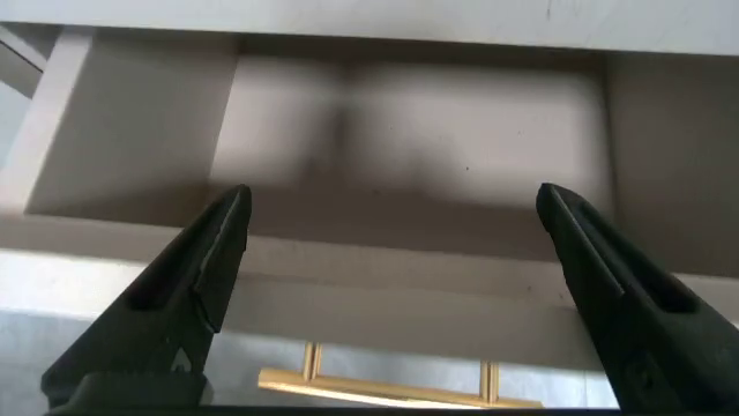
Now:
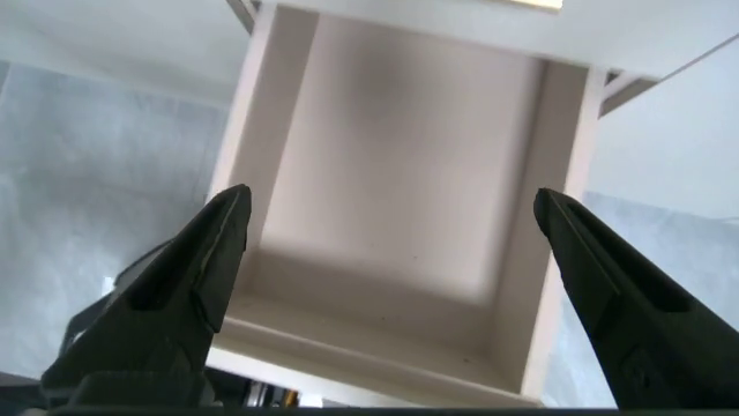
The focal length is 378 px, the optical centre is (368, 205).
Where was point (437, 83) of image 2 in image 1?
[443, 157]
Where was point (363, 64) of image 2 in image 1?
[311, 141]
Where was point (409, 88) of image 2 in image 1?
[396, 171]
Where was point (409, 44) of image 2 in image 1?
[385, 100]
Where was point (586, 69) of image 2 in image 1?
out of view
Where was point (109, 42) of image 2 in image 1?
out of view
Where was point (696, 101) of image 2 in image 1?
out of view
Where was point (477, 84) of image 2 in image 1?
[513, 150]
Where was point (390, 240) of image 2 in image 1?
out of view
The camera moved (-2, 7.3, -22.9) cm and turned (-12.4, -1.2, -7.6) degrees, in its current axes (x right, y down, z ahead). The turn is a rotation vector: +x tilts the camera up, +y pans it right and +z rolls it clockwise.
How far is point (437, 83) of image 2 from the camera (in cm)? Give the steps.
Same point in image 1: (443, 157)
Lens distortion: small
With the camera's turn undone = (443, 157) rotated by (12.4, 1.2, 7.6) degrees = (467, 82)
Parallax in x = 467 - 437 = 30 px
Pixels from centre = 467 - 368 = 99 px
Depth = (focal length × move right - pixels from centre × move ahead) / parallax = (378 × (-2) - 99 × (-22.9)) / 30 = (-756 - (-2267.1)) / 30 = 1511.1 / 30 = 50.4 cm
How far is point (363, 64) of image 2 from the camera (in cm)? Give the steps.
Same point in image 1: (311, 141)
Lens distortion: small
With the camera's turn undone = (311, 141) rotated by (12.4, 1.2, 7.6) degrees = (331, 46)
Parallax in x = 331 - 363 = -32 px
Pixels from centre = 331 - 368 = -37 px
Depth = (focal length × move right - pixels from centre × move ahead) / parallax = (378 × (-2) - (-37) × (-22.9)) / (-32) = (-756 - 847.3) / (-32) = -1603.3 / (-32) = 50.1 cm
